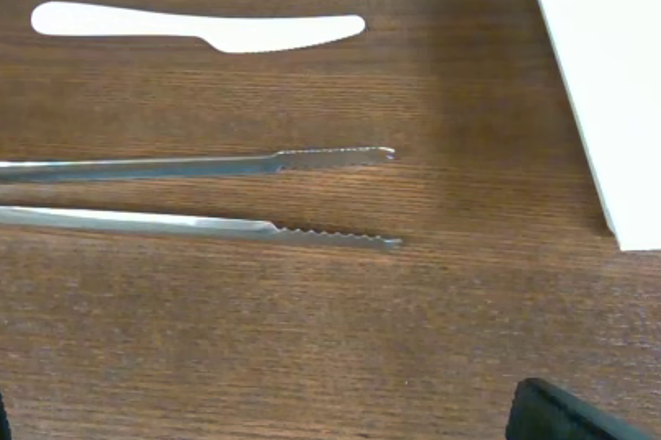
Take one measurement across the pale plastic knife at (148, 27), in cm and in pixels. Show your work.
Real size ≈ 17.1 cm
Opposite edges: (31, 22), (348, 36)
Size in the image = sqrt((348 - 31)^2 + (36 - 22)^2) = 317 px
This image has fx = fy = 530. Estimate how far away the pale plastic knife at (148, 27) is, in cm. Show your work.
Depth = focal length * real size / size in the image = 530 * 17.1 / 317 = 28.6 cm
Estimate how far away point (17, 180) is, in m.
0.242
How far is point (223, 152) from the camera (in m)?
0.236
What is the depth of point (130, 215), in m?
0.226
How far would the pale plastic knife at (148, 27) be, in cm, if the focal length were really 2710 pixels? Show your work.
Depth = focal length * real size / size in the image = 2710 * 17.1 / 317 = 146.2 cm
